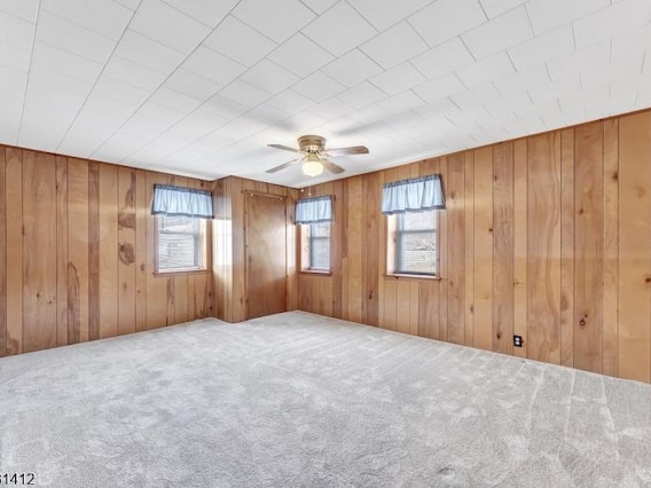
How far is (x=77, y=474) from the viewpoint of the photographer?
5.59 ft

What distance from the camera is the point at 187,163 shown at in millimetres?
4252

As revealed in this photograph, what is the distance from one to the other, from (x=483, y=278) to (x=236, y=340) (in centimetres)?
306

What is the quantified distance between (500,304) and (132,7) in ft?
12.5

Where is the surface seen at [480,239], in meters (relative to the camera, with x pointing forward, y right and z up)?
(3.52, 1.78, 0.05)

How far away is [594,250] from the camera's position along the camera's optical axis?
276 centimetres

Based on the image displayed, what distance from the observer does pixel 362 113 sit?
2.65 m

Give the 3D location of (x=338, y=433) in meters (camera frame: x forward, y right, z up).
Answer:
(2.00, 0.09, -1.20)

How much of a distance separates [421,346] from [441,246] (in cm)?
123

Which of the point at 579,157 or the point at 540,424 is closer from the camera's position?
the point at 540,424

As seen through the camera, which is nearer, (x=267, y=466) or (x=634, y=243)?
(x=267, y=466)

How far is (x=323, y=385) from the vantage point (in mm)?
2688

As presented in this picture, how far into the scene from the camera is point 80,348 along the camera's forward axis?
3789 millimetres

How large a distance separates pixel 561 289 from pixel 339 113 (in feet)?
8.79

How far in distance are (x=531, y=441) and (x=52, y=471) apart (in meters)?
2.68

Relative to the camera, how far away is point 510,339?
3274 mm

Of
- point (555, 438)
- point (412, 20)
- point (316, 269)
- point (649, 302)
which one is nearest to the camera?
point (412, 20)

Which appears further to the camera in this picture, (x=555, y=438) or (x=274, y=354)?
(x=274, y=354)

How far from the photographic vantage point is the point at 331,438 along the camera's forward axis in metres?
1.95

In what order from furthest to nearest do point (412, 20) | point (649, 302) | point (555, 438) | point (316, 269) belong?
point (316, 269), point (649, 302), point (555, 438), point (412, 20)

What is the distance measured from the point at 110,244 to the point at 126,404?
263 cm

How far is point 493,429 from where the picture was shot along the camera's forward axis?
1979mm

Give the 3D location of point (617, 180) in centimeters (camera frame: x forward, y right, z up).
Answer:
(266, 258, 56)
